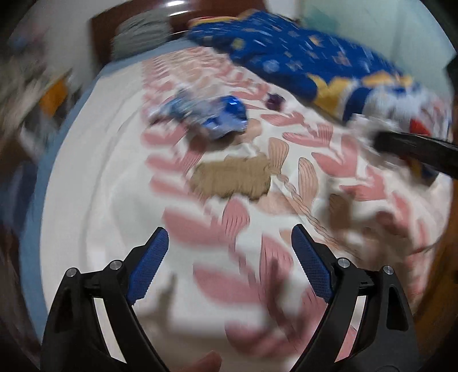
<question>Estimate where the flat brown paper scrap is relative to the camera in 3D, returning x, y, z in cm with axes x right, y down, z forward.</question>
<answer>(0.4, -0.7, 23.9)</answer>
